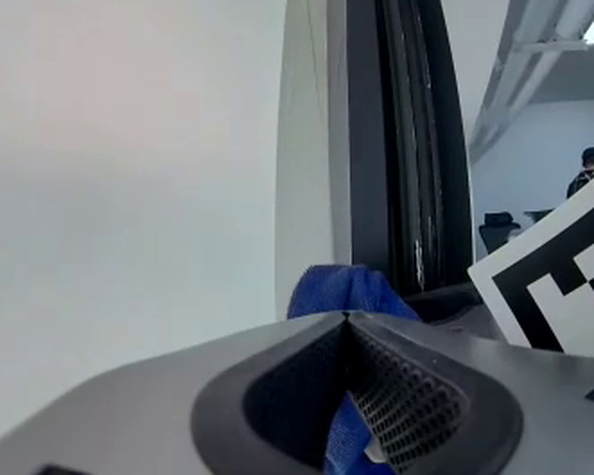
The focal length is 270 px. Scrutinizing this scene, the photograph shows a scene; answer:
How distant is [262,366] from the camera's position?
0.075 m

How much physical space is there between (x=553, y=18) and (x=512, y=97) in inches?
47.34

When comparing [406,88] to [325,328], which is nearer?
[325,328]

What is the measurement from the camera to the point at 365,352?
3.85 inches

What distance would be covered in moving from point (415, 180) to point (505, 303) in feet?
0.506

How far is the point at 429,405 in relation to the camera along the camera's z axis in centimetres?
6.9

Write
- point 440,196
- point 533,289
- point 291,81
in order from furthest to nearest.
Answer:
point 440,196 → point 291,81 → point 533,289

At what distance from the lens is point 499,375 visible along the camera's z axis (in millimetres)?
57

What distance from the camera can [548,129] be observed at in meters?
2.335

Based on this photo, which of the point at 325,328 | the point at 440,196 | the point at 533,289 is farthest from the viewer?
the point at 440,196

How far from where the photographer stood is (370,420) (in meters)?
0.101

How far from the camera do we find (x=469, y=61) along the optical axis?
0.804 metres

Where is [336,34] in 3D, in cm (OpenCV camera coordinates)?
(3.4, -20.1, 22.0)

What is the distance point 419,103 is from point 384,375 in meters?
0.216

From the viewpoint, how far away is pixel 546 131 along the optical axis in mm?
2349

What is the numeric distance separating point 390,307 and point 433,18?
0.288 metres

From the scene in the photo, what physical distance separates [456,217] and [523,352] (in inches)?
7.30

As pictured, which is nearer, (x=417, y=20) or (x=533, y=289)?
(x=533, y=289)

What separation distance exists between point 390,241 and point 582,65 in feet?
14.923

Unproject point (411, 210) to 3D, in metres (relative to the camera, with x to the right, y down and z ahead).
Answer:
(0.095, -0.020, 0.211)

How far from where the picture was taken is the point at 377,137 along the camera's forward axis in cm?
21.5

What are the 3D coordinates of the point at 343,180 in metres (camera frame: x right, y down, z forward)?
(0.040, -0.050, 0.232)
